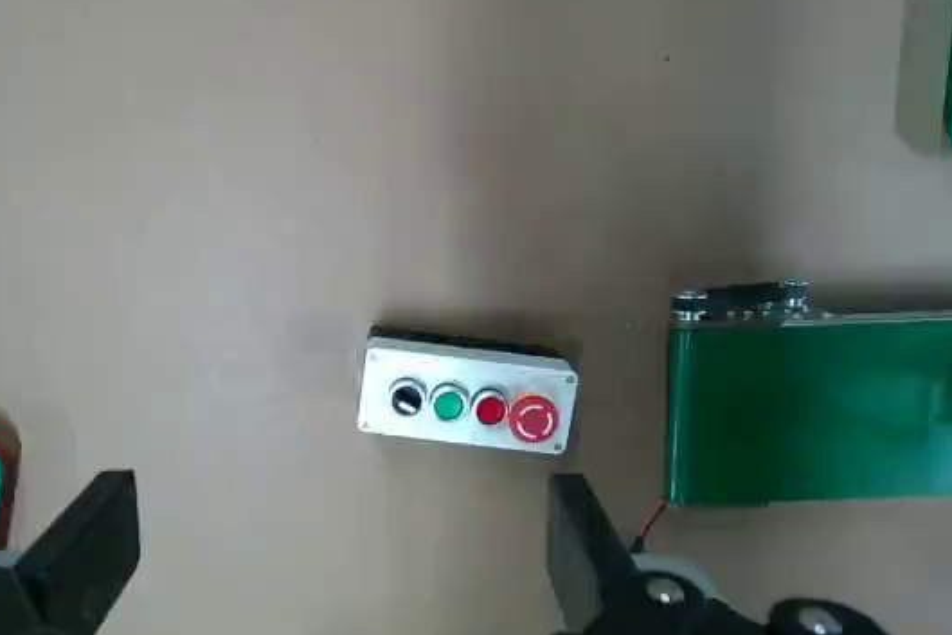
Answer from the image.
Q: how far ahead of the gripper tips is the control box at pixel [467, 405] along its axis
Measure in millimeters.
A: ~384 mm
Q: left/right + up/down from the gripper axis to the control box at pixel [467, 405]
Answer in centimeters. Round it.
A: 7 cm to the right; 11 cm down
